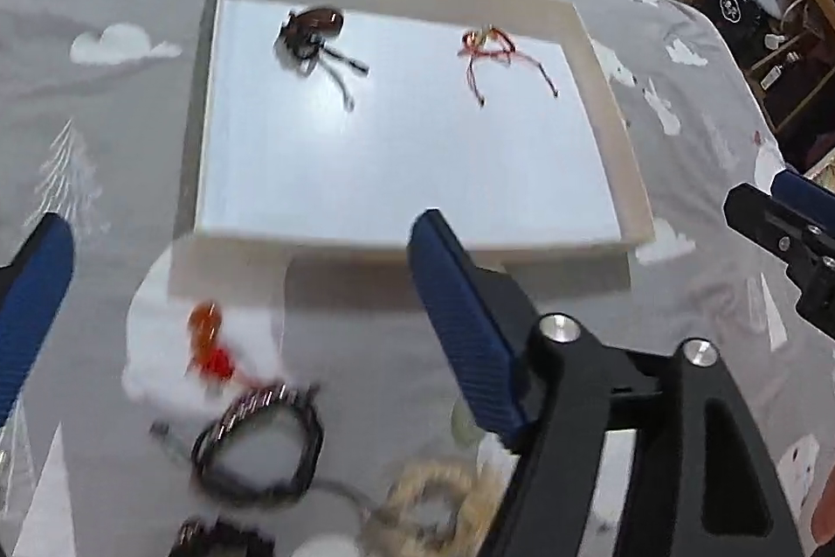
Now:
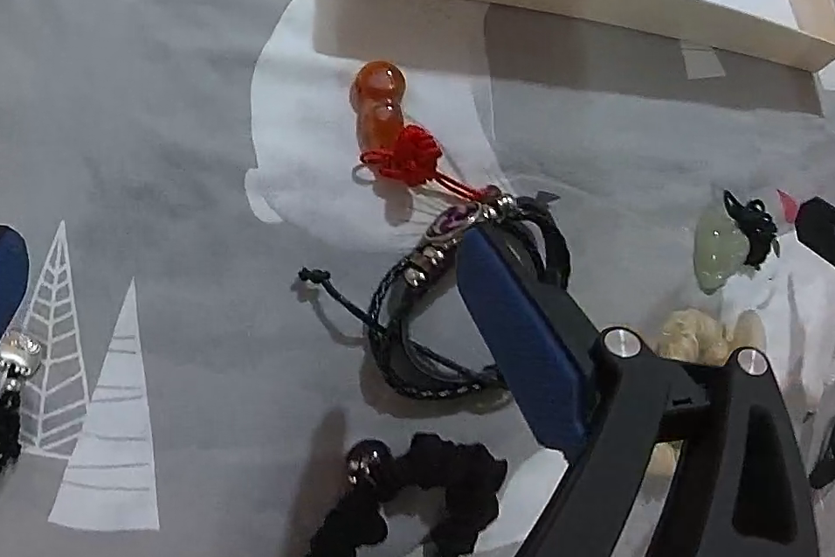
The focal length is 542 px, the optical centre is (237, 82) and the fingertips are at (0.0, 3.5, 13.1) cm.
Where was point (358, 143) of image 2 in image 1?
[190, 355]
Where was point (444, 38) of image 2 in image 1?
[256, 282]
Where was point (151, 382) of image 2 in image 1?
[70, 480]
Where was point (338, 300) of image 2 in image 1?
[174, 442]
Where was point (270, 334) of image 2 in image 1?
[136, 458]
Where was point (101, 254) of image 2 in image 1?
[40, 408]
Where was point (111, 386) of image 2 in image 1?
[48, 480]
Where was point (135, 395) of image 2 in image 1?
[61, 487]
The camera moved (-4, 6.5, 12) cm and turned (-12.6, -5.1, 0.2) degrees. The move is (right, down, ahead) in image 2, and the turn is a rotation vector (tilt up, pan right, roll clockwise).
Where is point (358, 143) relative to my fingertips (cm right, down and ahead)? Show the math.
In image 1: (190, 355)
Lens distortion: too large to triangulate
Depth ≈ 17.3 cm
Right of the camera = (x − centre x) × depth ÷ focal length = (358 − 237) × 17.3 ÷ 542 = 3.9 cm
Down from the camera = (y − centre y) × depth ÷ focal length = (143 − 82) × 17.3 ÷ 542 = 1.9 cm
Offset = (right, down, depth) − fingertips = (3.9, 1.9, 17.3) − (0.0, 3.5, 13.1) = (3.9, -1.6, 4.2) cm
Is that point where the fingertips would close? no
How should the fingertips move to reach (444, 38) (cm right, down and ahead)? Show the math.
In image 1: (256, 282)
Lens distortion: too large to triangulate
Depth ≈ 19.1 cm
Right of the camera ≈ 7.7 cm
Down from the camera ≈ -1.6 cm
Offset = (right, down, depth) − fingertips = (7.7, -1.6, 19.1) − (0.0, 3.5, 13.1) = (7.7, -5.1, 6.0) cm
Is that point where the fingertips would close? no
